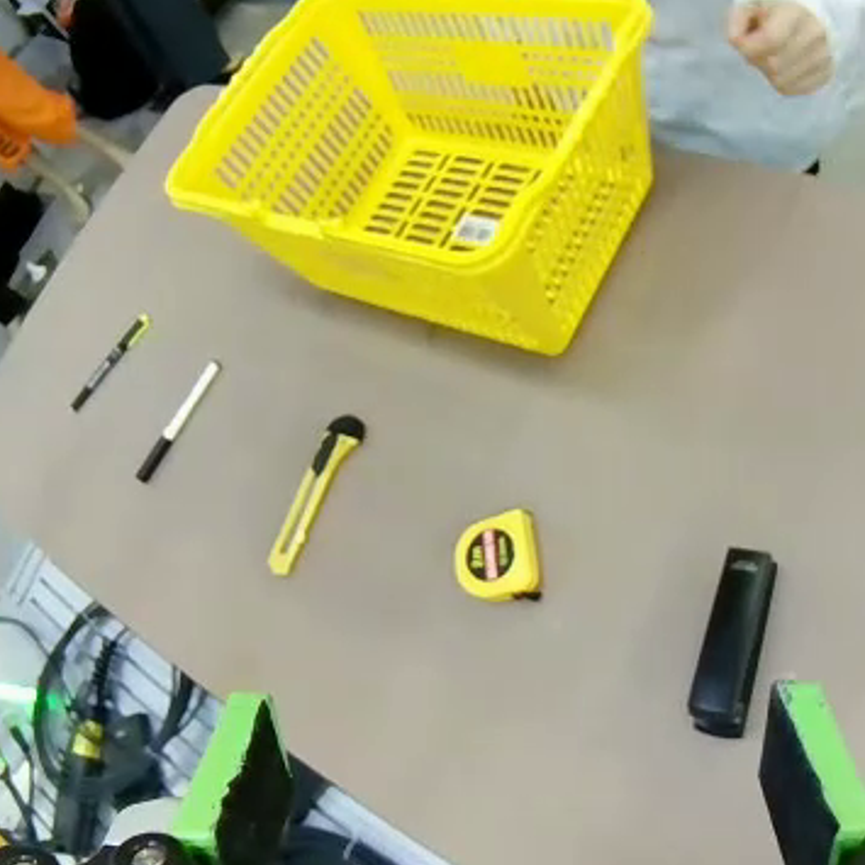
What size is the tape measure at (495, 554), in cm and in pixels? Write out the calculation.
True size ≈ 6.2 cm
Endpoints: (493, 516), (499, 601)
Apparent size = √((499 − 493)² + (601 − 516)²) = 85 px
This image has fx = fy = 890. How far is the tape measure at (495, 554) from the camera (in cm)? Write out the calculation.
Distance from the camera = focal length × true size / apparent size = 890 × 6.2 / 85 = 64.9 cm
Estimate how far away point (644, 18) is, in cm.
57.1
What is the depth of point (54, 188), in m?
2.58
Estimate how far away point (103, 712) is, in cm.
87.0
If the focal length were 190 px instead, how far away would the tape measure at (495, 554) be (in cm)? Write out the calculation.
Distance from the camera = focal length × true size / apparent size = 190 × 6.2 / 85 = 13.9 cm
